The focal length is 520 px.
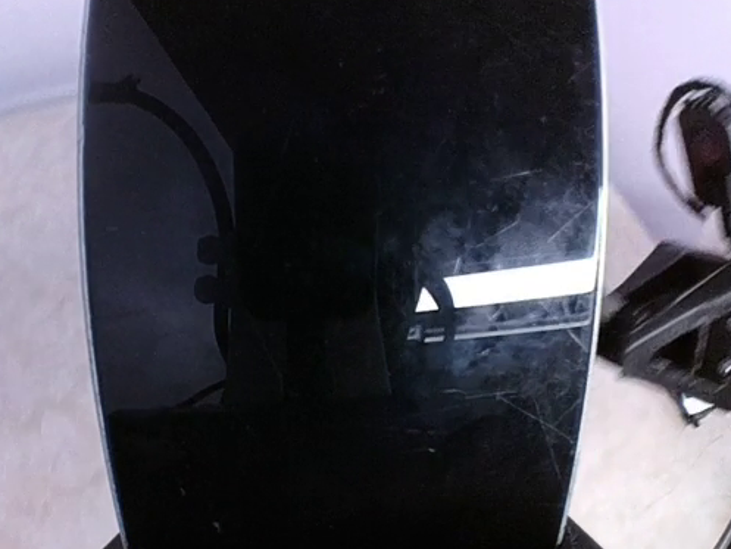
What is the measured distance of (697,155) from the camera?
208 millimetres

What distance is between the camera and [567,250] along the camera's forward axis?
63 mm

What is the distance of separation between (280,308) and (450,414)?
25 mm

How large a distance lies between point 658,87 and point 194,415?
0.787 meters

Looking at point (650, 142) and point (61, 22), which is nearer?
point (61, 22)

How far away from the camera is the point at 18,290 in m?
0.323

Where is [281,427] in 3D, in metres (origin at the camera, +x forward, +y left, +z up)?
(0.062, 0.010, -0.019)

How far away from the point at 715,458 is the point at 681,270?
44.3 cm

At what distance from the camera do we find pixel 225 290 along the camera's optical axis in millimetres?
60

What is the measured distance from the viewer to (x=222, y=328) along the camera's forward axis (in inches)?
2.37

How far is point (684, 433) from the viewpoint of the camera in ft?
1.596

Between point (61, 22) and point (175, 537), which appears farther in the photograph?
point (61, 22)

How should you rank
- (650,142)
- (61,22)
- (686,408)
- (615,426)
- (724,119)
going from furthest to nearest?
(650,142)
(686,408)
(615,426)
(61,22)
(724,119)

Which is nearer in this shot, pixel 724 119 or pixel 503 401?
pixel 503 401

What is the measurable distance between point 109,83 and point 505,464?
0.071 m

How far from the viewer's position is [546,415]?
6.6cm

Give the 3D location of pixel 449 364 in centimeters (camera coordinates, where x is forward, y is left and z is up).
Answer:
(6.3, -1.0, -1.1)

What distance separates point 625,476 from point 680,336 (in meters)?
0.314

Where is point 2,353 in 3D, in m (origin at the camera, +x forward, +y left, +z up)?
(0.296, 0.251, -0.054)

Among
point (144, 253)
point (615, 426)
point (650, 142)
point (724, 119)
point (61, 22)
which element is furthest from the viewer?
point (650, 142)

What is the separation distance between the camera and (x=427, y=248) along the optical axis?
61 millimetres

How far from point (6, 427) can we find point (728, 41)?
2.843 ft

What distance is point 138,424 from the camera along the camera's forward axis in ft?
0.197
